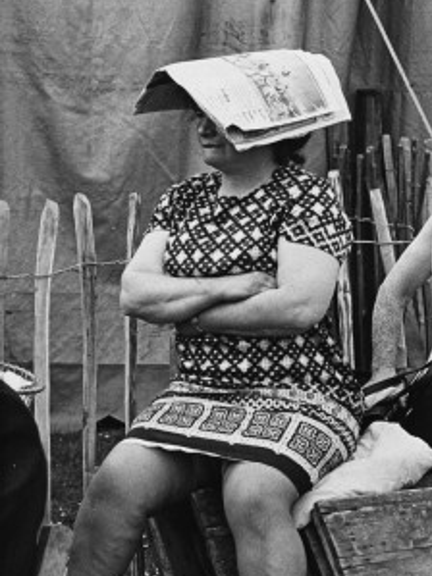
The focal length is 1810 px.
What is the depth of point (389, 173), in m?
7.250
